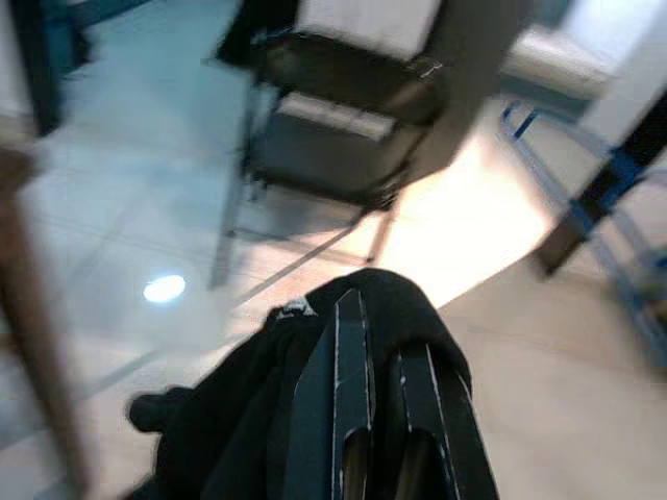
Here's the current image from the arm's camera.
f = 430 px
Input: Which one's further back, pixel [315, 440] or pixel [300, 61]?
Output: Pixel [300, 61].
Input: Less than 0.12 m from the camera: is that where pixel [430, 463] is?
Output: Yes.
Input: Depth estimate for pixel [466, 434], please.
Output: 0.066 m.
